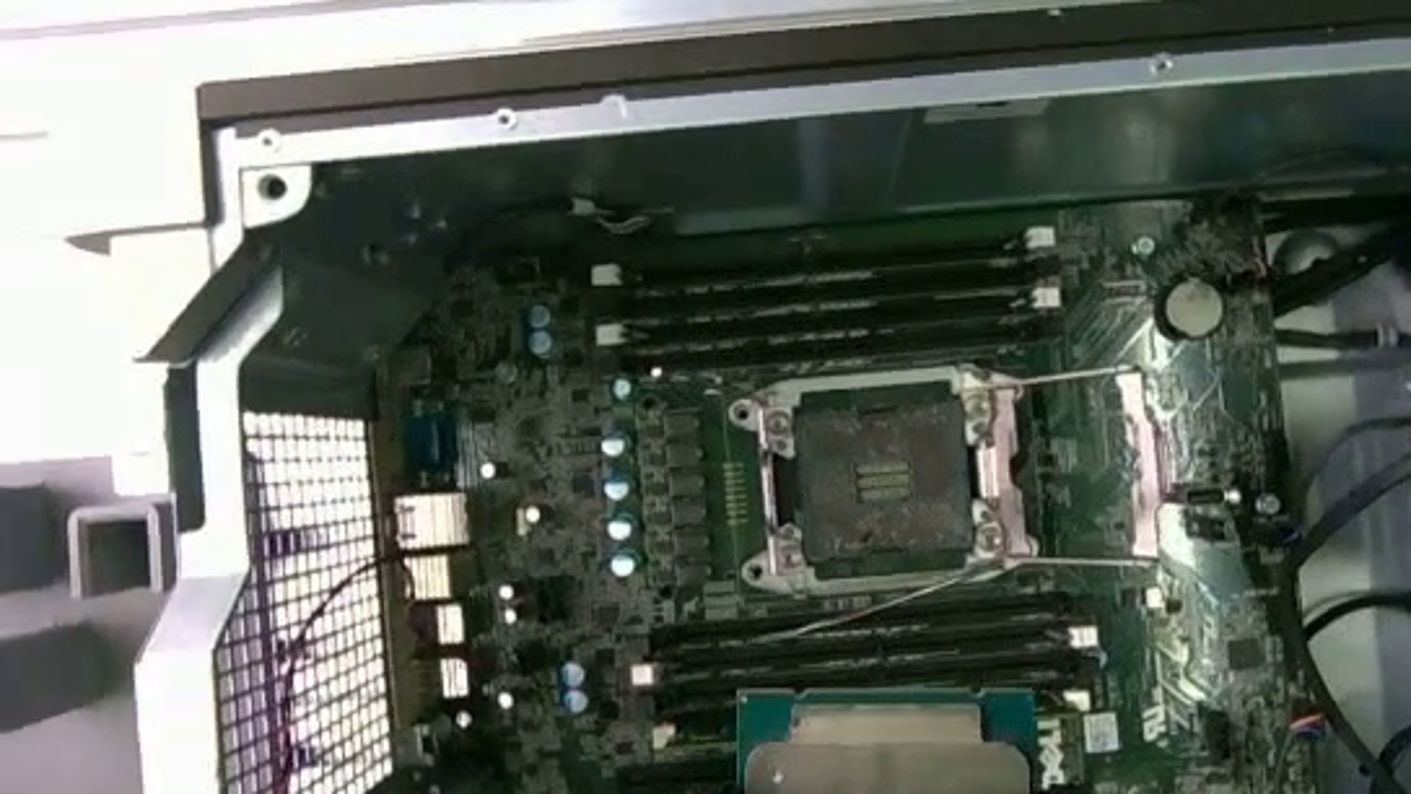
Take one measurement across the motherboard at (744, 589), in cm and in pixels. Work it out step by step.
Physical size ~ 28.7 cm
Edges: (416, 603), (1250, 570)
Size in the image = sqrt((1250 - 416)**2 + (603 - 570)**2) = 835 px
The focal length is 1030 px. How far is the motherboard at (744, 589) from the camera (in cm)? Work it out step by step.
Distance = focal length * physical size / size in the image = 1030 * 28.7 / 835 = 35.4 cm
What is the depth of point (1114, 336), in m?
0.364
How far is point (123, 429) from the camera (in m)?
0.226
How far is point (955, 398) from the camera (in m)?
0.359
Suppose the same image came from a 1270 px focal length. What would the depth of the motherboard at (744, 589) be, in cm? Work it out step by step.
Distance = focal length * physical size / size in the image = 1270 * 28.7 / 835 = 43.7 cm
